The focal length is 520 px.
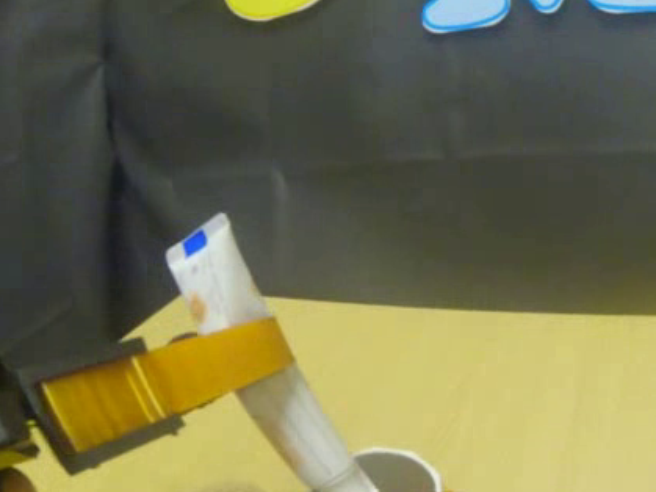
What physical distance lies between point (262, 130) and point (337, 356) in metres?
0.43

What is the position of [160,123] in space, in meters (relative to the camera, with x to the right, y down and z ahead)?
(-0.371, -0.267, 0.966)

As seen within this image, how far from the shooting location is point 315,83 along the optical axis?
27.50 inches

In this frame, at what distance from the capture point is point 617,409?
350mm

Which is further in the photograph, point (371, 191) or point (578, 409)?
point (371, 191)

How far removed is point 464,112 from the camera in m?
0.56

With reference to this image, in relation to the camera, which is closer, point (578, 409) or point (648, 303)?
point (578, 409)

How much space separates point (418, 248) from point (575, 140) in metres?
0.27

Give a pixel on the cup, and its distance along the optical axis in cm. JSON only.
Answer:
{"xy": [385, 466], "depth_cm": 28.1}

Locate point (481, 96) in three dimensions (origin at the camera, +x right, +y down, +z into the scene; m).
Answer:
(0.166, -0.198, 0.544)

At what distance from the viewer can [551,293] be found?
1.869ft

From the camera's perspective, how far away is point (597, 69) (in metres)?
0.44

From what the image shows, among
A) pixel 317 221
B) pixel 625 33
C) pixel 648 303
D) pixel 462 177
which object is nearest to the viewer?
pixel 625 33

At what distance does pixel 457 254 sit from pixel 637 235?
23.6 cm

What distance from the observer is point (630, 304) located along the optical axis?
506 millimetres

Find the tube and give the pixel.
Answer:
[291, 425]

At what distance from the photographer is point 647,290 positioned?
48.7 cm

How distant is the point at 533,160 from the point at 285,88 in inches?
15.84

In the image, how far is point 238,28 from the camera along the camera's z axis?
2.524 feet
